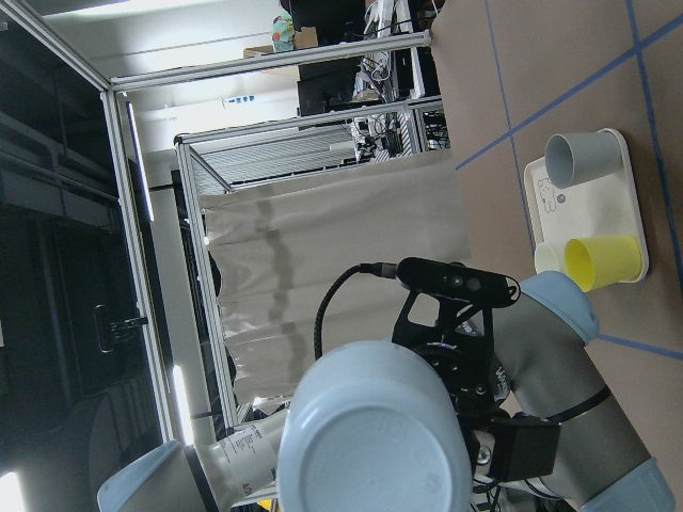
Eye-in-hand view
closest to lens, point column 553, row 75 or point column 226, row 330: point column 553, row 75
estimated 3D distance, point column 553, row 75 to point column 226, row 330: 148 cm
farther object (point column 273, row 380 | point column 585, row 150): point column 273, row 380
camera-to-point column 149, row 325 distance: 134 cm
